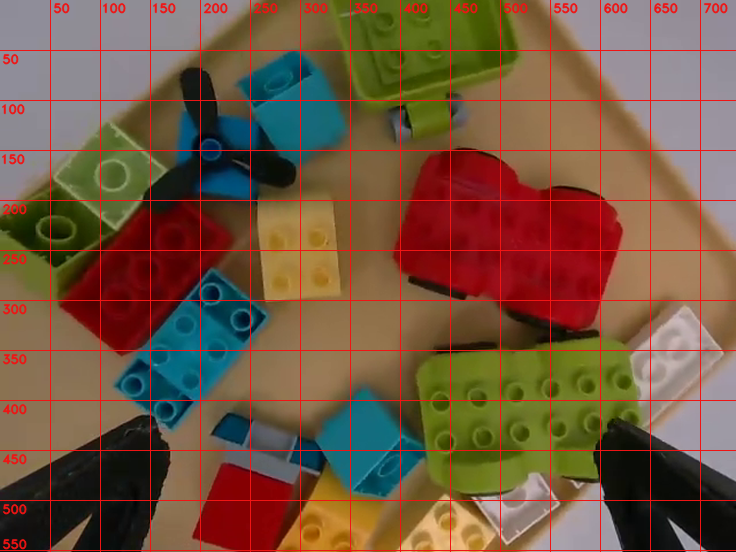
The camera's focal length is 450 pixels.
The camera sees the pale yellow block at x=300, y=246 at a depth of 19 cm.
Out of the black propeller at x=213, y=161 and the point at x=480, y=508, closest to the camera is the black propeller at x=213, y=161.
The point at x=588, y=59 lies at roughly 21 cm from the camera.
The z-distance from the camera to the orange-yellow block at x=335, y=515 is 19 cm.
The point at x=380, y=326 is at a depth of 21 cm.
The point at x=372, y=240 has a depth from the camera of 21 cm.
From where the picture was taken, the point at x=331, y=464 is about 19 cm away.
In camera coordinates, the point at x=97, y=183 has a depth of 18 cm.
